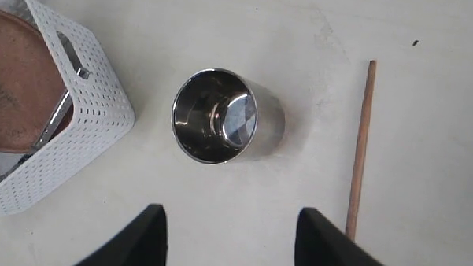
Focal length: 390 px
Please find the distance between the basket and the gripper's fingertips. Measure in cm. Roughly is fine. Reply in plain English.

Distance from the fingertips to the basket: 25 cm.

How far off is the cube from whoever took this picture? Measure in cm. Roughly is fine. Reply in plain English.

This image doesn't seem to have a cube in it.

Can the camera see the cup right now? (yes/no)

Yes.

